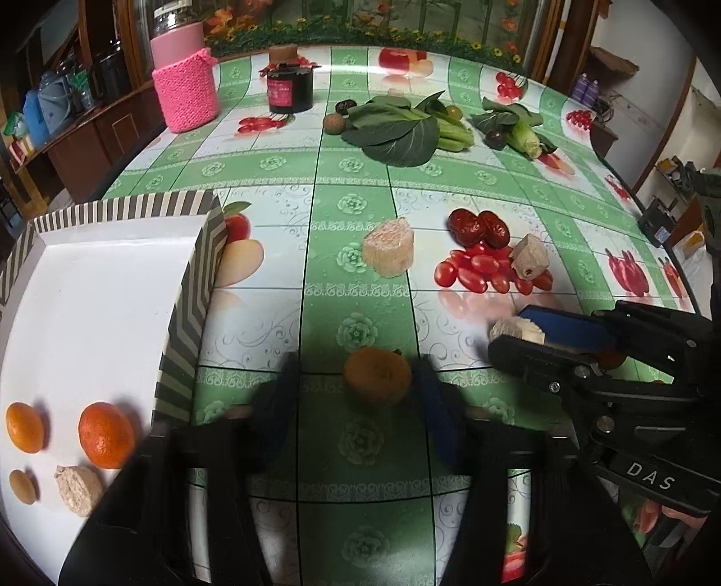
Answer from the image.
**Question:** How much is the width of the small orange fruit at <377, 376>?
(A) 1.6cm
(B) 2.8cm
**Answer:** (B)

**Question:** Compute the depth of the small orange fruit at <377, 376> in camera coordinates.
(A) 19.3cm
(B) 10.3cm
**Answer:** (B)

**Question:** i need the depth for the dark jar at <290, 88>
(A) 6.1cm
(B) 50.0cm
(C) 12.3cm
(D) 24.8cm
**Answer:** (D)

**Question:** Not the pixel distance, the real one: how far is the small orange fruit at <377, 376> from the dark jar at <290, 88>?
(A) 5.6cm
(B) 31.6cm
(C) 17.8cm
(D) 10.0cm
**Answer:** (B)

